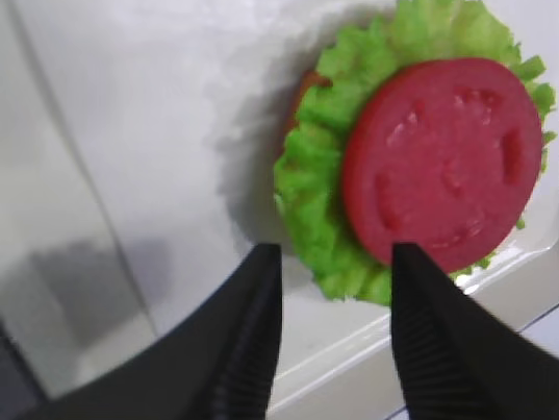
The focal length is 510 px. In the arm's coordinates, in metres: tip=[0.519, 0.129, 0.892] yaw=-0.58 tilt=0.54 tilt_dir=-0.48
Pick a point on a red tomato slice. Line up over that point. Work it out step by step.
Red tomato slice: pixel (442, 154)
Spot straight below the gripper: (239, 195)
Gap right in the image ≈ 0.063 m
Gap up in the image ≈ 0.012 m
Image right, in the arm's axes = (cos(yaw), sin(yaw)) = (cos(-0.58), sin(-0.58)) = (0.836, -0.548)
Image up, in the arm's axes = (-sin(yaw), cos(yaw)) = (0.548, 0.836)
Move = gap right × image right + gap up × image up = 0.063 × (0.836, -0.548) + 0.012 × (0.548, 0.836) = (0.059, -0.024) m
New position = tip + move = (0.519, 0.129) + (0.059, -0.024) = (0.578, 0.105) m
Distance to move = √(0.059² + (-0.024)²) = 0.064 m
Lined up already (within 0.02 m)? 0.064 ≥ 0.02, so no
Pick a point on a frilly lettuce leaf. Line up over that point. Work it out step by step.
Frilly lettuce leaf: pixel (438, 25)
Spot straight below the gripper: (239, 195)
Gap right in the image ≈ 0.063 m
Gap up in the image ≈ 0.054 m
Image right, in the arm's axes = (cos(yaw), sin(yaw)) = (cos(-0.58), sin(-0.58)) = (0.836, -0.548)
Image up, in the arm's axes = (-sin(yaw), cos(yaw)) = (0.548, 0.836)
Move = gap right × image right + gap up × image up = 0.063 × (0.836, -0.548) + 0.054 × (0.548, 0.836) = (0.082, 0.011) m
New position = tip + move = (0.519, 0.129) + (0.082, 0.011) = (0.601, 0.140) m
Distance to move = √(0.082² + 0.011²) = 0.083 m
Lined up already (within 0.02 m)? 0.083 ≥ 0.02, so no
